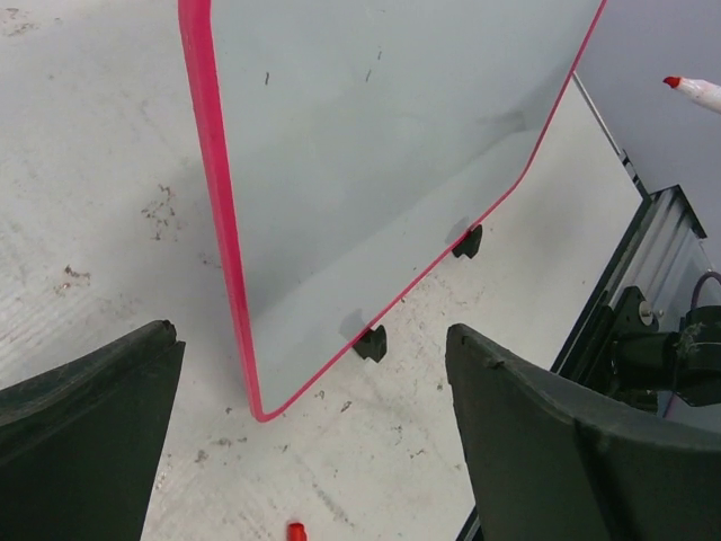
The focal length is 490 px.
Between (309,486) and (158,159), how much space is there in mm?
248

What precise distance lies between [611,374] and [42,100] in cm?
58.0

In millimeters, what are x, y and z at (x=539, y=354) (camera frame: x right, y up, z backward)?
(180, -85, -505)

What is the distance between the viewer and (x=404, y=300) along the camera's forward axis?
0.418 m

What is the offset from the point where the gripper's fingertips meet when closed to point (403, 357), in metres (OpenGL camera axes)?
(0.051, -0.054, -0.258)

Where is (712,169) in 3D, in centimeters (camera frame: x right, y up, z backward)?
(46.8, 13.4, -67.8)

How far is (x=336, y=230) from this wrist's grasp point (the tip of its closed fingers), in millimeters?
87

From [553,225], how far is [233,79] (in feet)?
1.613

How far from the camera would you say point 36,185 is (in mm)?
272

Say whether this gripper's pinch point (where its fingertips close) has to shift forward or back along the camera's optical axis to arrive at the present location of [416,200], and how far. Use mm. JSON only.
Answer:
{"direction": "forward", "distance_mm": 138}

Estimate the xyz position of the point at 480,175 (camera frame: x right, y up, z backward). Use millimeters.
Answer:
(88, 70, -366)

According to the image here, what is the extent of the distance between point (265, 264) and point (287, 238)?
1.4 centimetres

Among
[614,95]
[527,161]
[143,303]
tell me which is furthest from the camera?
[614,95]

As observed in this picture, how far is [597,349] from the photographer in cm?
54.9

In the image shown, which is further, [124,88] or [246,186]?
[124,88]

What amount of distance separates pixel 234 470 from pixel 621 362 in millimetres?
431

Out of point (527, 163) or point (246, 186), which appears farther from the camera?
point (527, 163)

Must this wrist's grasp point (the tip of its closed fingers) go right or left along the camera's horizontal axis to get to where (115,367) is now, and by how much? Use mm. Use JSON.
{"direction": "left", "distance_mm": 37}

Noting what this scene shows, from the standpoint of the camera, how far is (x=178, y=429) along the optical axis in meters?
0.297

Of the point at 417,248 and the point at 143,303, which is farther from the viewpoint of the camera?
the point at 417,248

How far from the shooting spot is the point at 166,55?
1.081 feet

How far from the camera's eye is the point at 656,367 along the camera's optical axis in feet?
1.681

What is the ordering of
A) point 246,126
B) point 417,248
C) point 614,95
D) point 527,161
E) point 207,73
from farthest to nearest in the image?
point 614,95 > point 527,161 > point 417,248 > point 246,126 > point 207,73

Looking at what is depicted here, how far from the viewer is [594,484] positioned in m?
0.066

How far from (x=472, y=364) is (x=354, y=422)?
0.267 metres

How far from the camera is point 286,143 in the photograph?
16.0 cm

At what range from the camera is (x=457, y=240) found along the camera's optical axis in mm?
427
